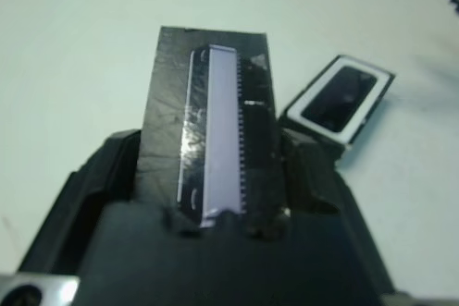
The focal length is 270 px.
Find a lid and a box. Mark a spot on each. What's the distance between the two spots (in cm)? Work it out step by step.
Lid: pixel (211, 126), depth ≈ 9.8 cm
Box: pixel (340, 100), depth ≈ 19.2 cm
Offset across the image ≈ 9.7 cm
Depth offset = 19.2 - 9.8 = 9.4 cm
Distance = √(offset across the image² + depth offset²) = √(9.7² + 9.4²) = 13.5 cm
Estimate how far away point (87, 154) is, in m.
0.18
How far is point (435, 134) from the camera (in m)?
0.20
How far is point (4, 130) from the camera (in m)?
0.19
